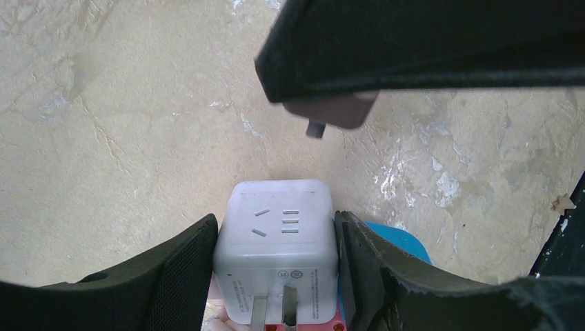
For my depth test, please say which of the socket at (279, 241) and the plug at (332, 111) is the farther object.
socket
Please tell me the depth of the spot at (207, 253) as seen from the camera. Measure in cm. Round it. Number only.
13
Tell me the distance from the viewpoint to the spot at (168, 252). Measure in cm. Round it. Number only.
9
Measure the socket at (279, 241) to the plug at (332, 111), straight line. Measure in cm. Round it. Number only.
7
